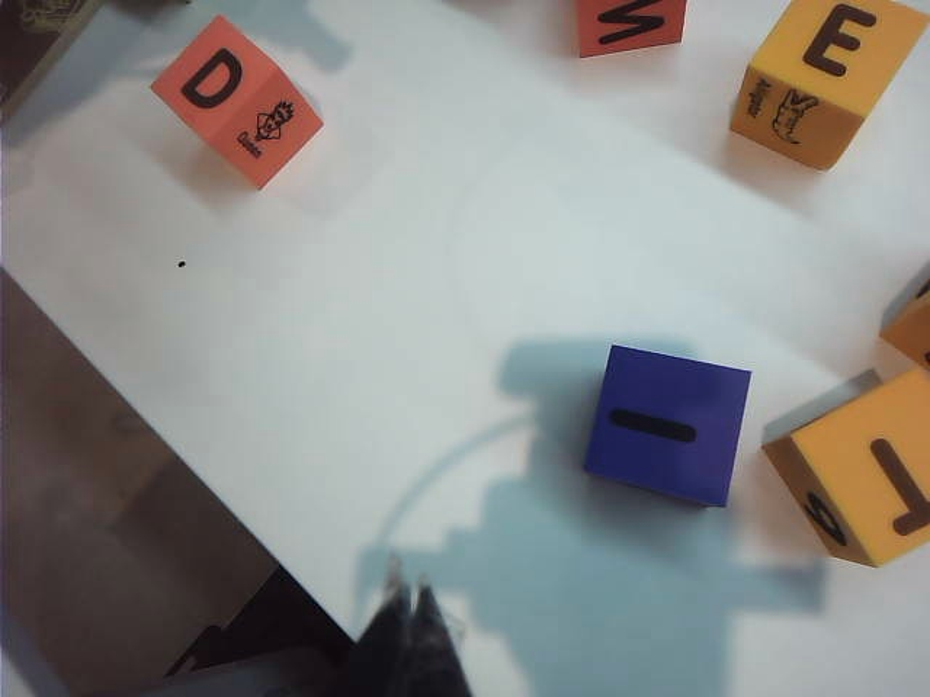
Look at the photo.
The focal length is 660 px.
Aiming the tool tip at the yellow-orange block at (831, 54) without moving forward requires 14.6 cm right and 4.3 cm up.
Measured sideways from the fingers, the position of the red-orange block at (227, 90) is 11.5 cm left.
Relative to the end effector, the yellow block at (908, 333) falls on the right.
The up/down offset of the red-orange block at (227, 90) from the tool axis, in the gripper frame, is 2.0 cm up.
To be level with the red-orange block at (227, 90), the gripper must still advance 27.2 cm.
With respect to the fingers, the blue block at (670, 413) is located on the right.
The forward offset of the blue block at (670, 413) from the gripper's fingertips along the gripper's axis is 13.5 cm.
Projected onto the approach axis, the distance from the fingertips to the yellow-orange block at (831, 54) comes to 22.5 cm.
